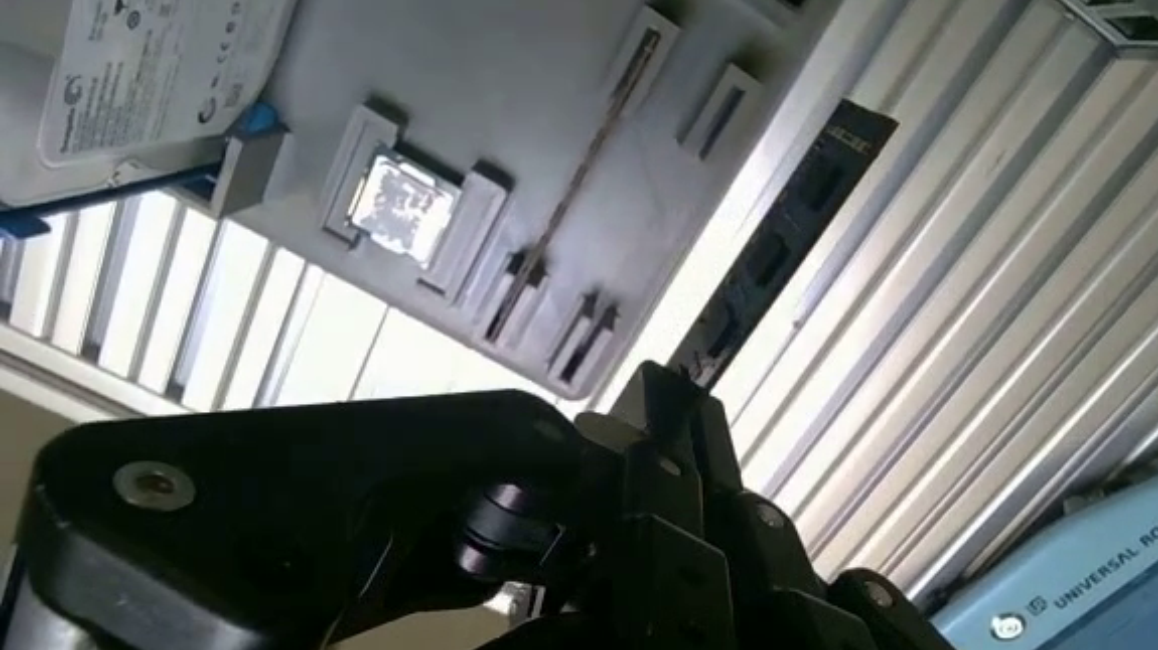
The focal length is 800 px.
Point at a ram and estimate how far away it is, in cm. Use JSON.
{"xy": [796, 226], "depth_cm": 14.2}
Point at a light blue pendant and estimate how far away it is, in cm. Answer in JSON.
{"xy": [1148, 628], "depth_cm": 39.3}
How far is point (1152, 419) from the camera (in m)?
0.375
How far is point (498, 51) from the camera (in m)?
0.299
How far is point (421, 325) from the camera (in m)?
0.359
